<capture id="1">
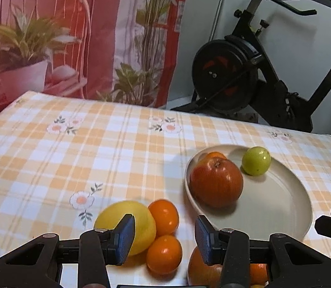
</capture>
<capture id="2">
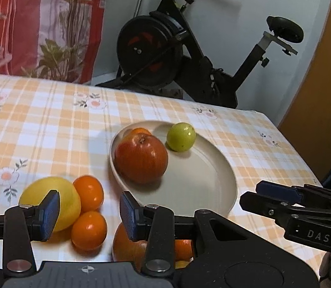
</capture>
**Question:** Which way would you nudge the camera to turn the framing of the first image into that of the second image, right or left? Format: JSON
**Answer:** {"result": "right"}

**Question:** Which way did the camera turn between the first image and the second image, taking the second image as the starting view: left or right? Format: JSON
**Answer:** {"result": "left"}

